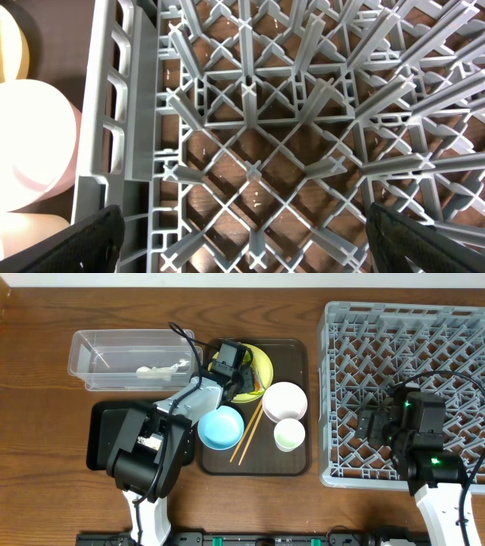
In this wrist-cam shot, is the white bowl at column 30, row 144 on the left or the right side of the fingers?
Answer:
My answer: left.
Along the approach direction, how far must the gripper still advance to reach the grey rack at column 250, row 90?
Answer:
Looks like 9.1 cm.
Estimate how far the grey rack at column 250, row 90 sits to the left or right of the gripper tips.
Answer:
About 0.6 cm to the right, I think.
Find the gripper-frame vertical offset from the pointing axis to the grey rack at column 250, row 90.
Answer:
Shift 3.0 cm up to line up.
